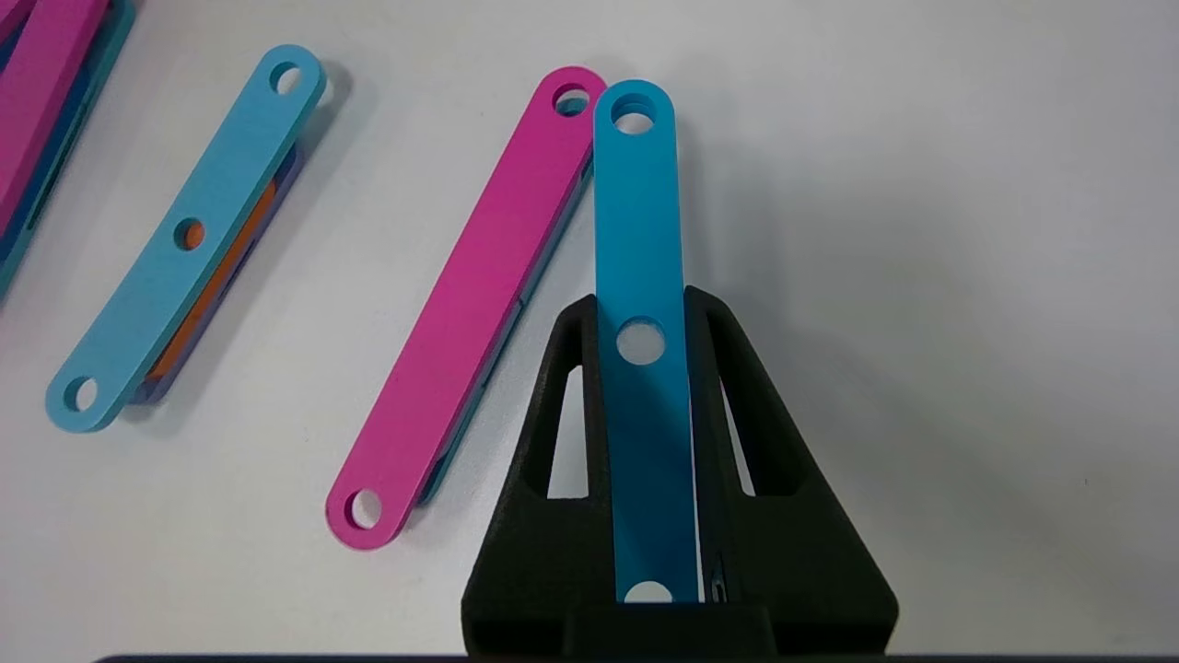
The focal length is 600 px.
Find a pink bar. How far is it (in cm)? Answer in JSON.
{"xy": [461, 312], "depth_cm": 14.5}
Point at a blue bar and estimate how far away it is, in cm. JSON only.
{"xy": [636, 203], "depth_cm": 12.9}
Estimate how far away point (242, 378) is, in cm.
16.3
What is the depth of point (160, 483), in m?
0.162
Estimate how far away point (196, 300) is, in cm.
16.1
